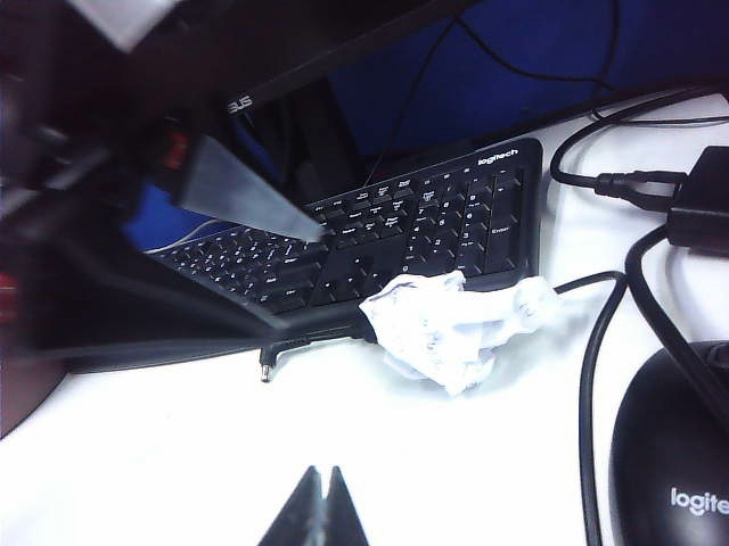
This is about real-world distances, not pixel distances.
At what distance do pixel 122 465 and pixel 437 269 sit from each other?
0.756 ft

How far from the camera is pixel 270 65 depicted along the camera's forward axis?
358 mm

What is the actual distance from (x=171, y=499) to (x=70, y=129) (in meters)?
0.20

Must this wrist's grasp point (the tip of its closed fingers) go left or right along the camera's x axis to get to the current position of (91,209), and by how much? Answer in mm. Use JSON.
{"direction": "left", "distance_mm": 77}

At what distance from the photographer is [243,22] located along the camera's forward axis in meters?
0.34

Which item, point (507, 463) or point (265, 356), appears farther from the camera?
point (265, 356)

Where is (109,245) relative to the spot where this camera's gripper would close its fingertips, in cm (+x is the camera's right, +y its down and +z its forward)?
(-7.2, -4.5, 6.6)

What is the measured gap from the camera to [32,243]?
14.8 centimetres

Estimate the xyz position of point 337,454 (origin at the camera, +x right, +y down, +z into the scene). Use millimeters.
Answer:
(-16, 89, 253)

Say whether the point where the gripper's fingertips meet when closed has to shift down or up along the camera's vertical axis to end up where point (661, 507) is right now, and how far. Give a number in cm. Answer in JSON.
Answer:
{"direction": "down", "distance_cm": 2.7}

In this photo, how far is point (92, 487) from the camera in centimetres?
31.8

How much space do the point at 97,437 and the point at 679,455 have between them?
35.9 cm

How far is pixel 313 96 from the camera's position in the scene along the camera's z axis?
408 millimetres

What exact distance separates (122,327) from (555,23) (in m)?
0.40

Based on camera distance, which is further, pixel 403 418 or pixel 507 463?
pixel 403 418

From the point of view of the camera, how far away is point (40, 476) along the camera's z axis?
1.162 feet

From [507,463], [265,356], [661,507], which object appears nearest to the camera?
[661,507]

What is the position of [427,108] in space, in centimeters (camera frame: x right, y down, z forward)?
(5.3, -15.3, 48.6)

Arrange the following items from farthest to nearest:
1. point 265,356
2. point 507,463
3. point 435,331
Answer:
point 265,356, point 435,331, point 507,463

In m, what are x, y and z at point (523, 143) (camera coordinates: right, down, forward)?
(0.107, -0.090, 0.366)

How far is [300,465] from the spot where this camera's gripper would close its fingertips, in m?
0.17

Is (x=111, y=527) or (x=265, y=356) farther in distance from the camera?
(x=265, y=356)

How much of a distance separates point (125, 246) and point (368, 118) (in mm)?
376

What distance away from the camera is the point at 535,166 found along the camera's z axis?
34.5 cm

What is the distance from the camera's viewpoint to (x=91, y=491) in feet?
1.03

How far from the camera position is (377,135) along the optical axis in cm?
51.5

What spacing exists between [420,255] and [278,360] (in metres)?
0.12
